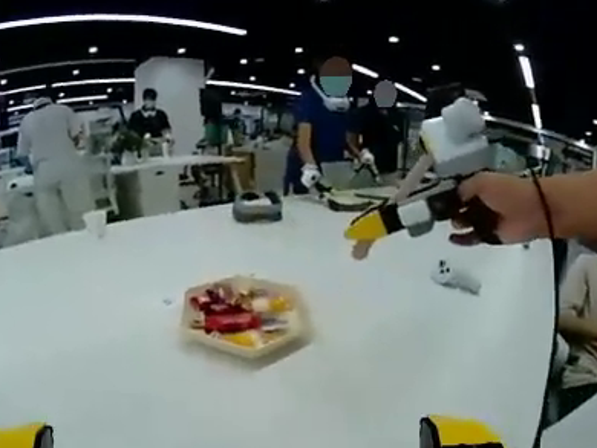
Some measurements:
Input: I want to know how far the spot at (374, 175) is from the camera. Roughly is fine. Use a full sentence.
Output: The estimated depth of the spot at (374, 175) from the camera is 196cm.
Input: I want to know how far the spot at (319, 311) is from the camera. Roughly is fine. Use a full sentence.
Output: The estimated depth of the spot at (319, 311) from the camera is 55cm.
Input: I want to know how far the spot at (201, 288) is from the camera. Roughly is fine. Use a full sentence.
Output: The estimated depth of the spot at (201, 288) from the camera is 52cm.
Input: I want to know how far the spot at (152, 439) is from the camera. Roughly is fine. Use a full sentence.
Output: The estimated depth of the spot at (152, 439) from the camera is 25cm.
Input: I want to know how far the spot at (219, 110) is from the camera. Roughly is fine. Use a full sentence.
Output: The estimated depth of the spot at (219, 110) from the camera is 383cm.
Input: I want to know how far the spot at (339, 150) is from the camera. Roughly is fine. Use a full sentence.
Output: The estimated depth of the spot at (339, 150) from the camera is 185cm.
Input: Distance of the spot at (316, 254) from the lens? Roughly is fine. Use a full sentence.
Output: From the viewpoint of this photo, the spot at (316, 254) is 82cm away.
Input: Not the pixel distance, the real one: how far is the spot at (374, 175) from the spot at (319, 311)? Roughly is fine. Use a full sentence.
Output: In the real scene, the spot at (374, 175) and the spot at (319, 311) are separated by 154cm, point to point.
